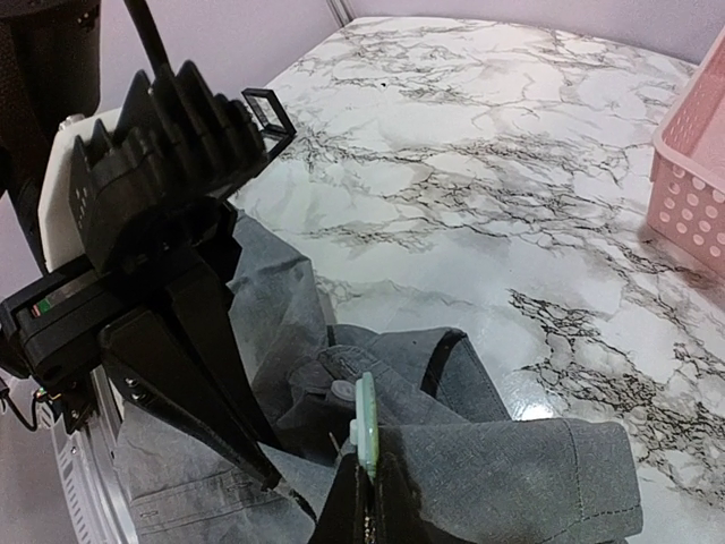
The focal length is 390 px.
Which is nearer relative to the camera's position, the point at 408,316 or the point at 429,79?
the point at 408,316

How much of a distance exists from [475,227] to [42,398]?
57.6 centimetres

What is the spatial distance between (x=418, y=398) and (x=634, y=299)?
0.536 feet

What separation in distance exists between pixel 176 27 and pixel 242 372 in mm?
625

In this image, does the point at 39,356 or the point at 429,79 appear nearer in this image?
the point at 39,356

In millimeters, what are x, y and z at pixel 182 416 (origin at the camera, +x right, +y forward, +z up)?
(-69, 128, -55)

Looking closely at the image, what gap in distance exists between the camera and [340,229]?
349 mm

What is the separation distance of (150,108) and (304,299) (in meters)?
0.208

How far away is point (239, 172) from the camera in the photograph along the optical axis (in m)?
0.068

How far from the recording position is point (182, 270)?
124 millimetres

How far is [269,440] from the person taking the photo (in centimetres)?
12.5

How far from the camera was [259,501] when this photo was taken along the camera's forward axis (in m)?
0.213

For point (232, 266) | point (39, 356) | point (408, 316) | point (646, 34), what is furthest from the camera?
point (646, 34)

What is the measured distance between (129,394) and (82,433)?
37.6 cm

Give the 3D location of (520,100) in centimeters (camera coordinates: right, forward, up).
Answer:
(16.3, 35.6, 17.8)

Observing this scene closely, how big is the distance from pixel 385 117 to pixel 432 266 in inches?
8.60

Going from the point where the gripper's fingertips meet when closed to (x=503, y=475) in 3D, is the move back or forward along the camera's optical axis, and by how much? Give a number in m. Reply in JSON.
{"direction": "forward", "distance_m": 0.025}

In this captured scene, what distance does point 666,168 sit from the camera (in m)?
0.180

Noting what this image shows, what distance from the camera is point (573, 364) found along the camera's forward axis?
0.211 m

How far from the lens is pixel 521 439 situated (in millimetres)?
123

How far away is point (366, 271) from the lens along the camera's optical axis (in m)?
0.311

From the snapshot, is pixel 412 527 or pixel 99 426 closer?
pixel 412 527

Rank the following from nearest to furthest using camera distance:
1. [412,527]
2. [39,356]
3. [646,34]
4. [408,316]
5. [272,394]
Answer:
[412,527], [39,356], [272,394], [408,316], [646,34]

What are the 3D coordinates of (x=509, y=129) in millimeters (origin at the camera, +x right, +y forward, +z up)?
(139, 339, 136)

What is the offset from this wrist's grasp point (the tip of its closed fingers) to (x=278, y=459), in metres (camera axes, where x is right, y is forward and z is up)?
(-0.031, 0.025, -0.011)

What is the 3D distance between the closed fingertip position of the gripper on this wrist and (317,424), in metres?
0.070

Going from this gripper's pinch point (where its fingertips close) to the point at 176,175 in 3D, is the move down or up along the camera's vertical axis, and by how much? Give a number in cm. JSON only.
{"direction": "up", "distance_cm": 6.8}
